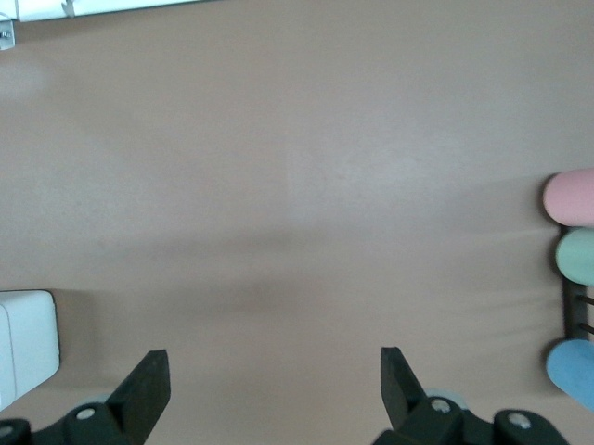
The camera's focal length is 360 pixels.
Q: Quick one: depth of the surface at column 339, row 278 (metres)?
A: 0.531 m
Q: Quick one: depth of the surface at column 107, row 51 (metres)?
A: 0.540 m
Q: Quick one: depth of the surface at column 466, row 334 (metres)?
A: 0.521 m
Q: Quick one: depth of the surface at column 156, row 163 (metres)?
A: 0.544 m
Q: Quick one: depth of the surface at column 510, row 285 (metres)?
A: 0.511 m
